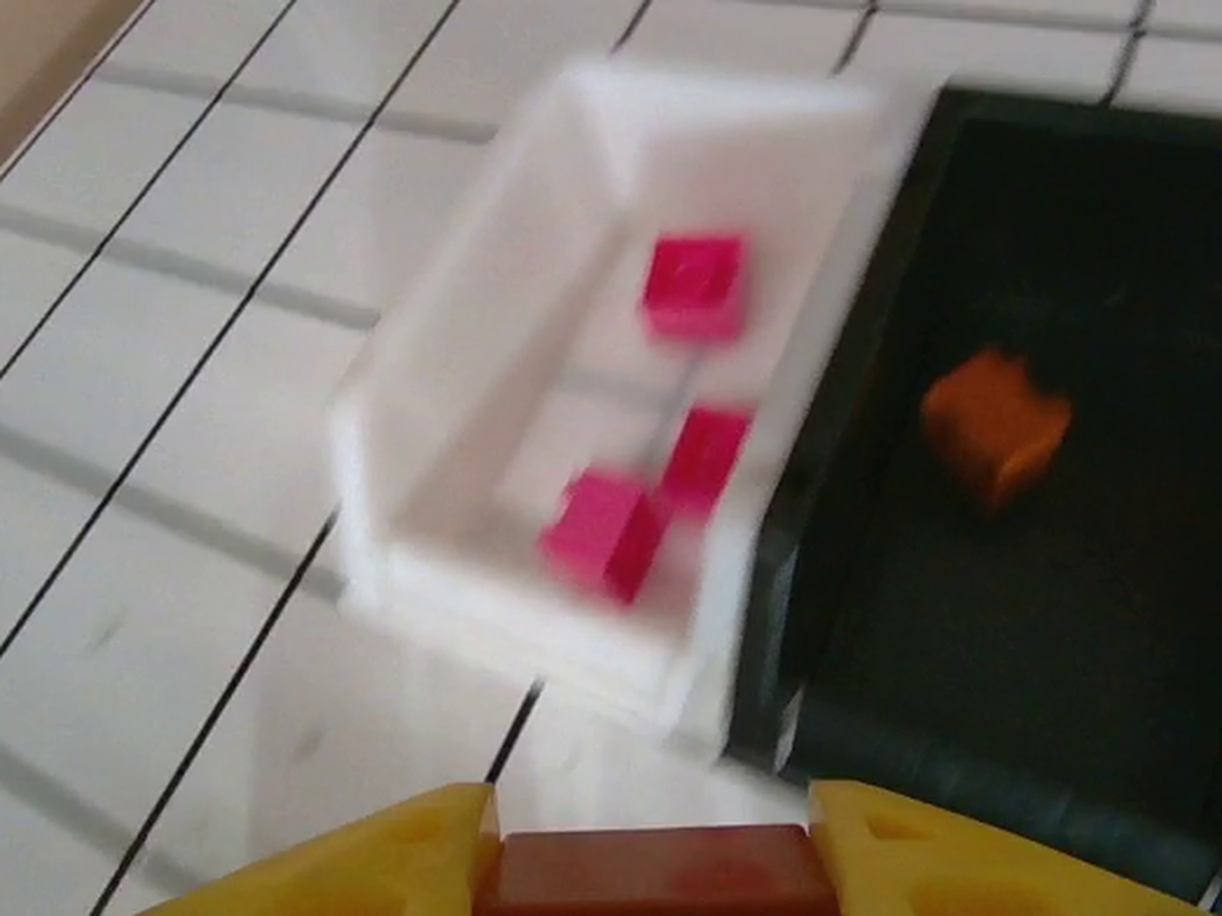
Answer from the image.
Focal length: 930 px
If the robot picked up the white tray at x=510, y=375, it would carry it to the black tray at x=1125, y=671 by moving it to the right in the frame.
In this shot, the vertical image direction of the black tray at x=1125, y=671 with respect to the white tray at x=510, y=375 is down.
